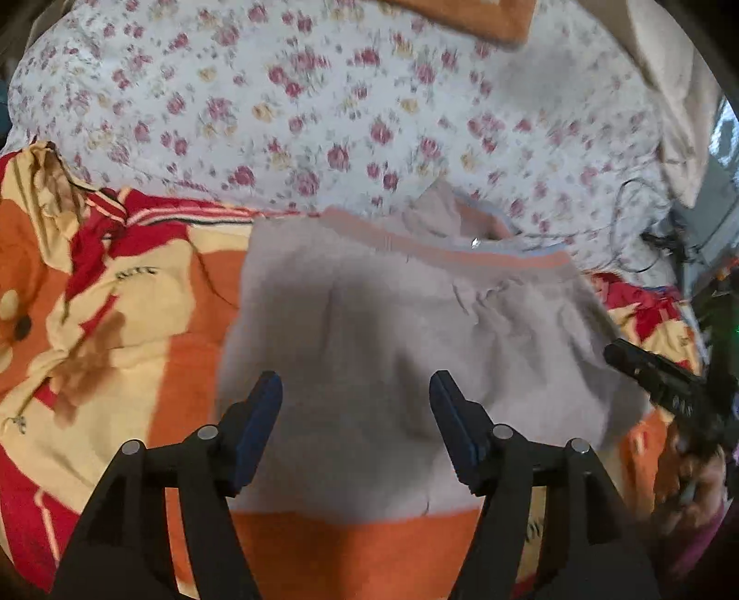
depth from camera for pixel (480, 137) Approx. 30.7 centimeters
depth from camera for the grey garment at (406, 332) Approx. 19.6 centimeters
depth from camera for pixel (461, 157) Approx. 31.1 centimeters
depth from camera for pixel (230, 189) Approx. 29.5 centimeters
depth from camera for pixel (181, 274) Approx. 22.7 centimeters
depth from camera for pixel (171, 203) Approx. 28.9 centimeters
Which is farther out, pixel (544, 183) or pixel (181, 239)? Pixel (544, 183)
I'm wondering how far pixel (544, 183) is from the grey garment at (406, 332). Approx. 35.9 centimeters
